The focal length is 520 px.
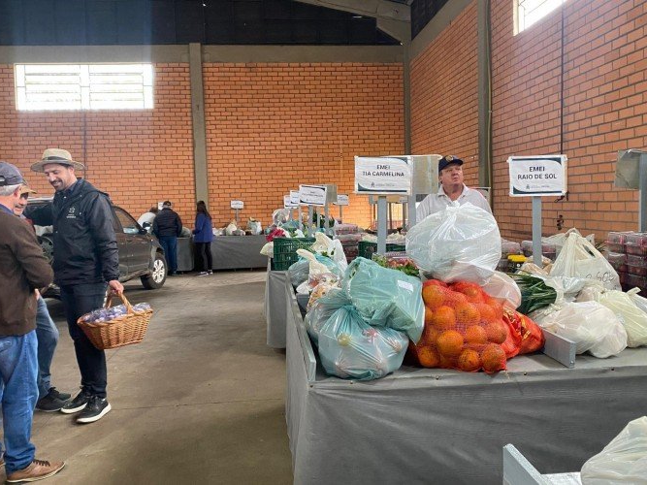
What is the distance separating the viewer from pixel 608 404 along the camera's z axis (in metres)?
1.91

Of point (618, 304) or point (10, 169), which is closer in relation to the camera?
point (618, 304)

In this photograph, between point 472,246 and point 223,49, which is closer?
point 472,246

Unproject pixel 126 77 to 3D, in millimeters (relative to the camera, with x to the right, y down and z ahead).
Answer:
(-4391, -3689, 11651)

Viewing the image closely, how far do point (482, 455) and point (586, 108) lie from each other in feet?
15.1

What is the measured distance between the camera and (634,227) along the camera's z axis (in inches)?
187

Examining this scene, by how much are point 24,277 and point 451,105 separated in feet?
26.2

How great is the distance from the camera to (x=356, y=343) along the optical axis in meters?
1.83

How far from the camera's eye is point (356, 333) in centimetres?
186

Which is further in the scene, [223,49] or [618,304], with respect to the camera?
[223,49]

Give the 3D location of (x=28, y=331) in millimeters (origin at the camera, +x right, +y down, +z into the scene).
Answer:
(-1508, 454, 2669)

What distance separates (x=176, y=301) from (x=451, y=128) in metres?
5.51

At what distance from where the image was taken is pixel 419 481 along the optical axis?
6.21 ft

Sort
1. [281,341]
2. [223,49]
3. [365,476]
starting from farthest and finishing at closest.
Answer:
[223,49]
[281,341]
[365,476]

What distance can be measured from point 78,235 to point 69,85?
9752 millimetres

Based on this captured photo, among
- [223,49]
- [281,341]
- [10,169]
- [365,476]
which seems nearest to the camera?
[365,476]

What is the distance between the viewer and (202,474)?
2.79m

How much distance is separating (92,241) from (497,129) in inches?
231

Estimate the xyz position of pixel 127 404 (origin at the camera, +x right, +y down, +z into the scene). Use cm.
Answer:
(-143, 119, 382)

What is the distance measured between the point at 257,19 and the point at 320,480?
1155cm

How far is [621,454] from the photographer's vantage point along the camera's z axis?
104 cm

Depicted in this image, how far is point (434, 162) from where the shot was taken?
3431mm

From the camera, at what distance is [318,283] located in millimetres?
3004
